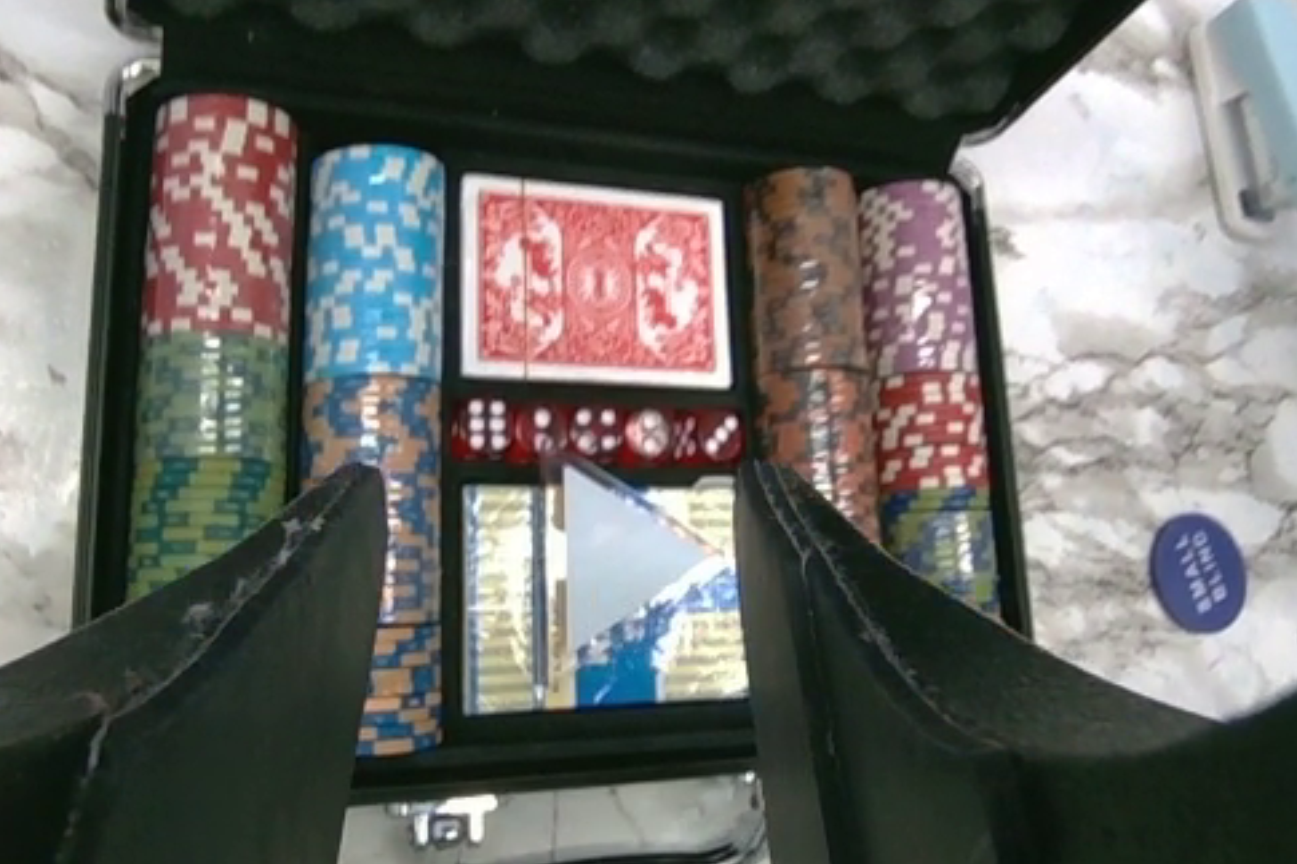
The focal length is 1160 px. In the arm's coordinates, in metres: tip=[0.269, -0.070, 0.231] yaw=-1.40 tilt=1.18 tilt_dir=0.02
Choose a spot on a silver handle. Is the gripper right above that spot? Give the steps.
Silver handle: pixel (450, 822)
Spot straight below the gripper: (334, 597)
Error right in the picture ~ 0.030 m
Error up in the picture ~ -0.061 m
Picture right, in the arm's axes = (cos(yaw), sin(yaw)) = (cos(-1.40), sin(-1.40)) = (0.170, -0.985)
Picture up, in the arm's axes = (-sin(yaw), cos(yaw)) = (0.985, 0.170)
Move = error right * picture right + error up * picture up = 0.030 * (0.170, -0.985) + (-0.061) * (0.985, 0.170) = (-0.055, -0.040) m
New position = tip + move = (0.269, -0.070) + (-0.055, -0.040) = (0.214, -0.110) m
Length of the move = sqrt((-0.055)**2 + (-0.040)**2) = 0.068 m
Lined up (within 0.02 m)? 0.068 >= 0.02, so no
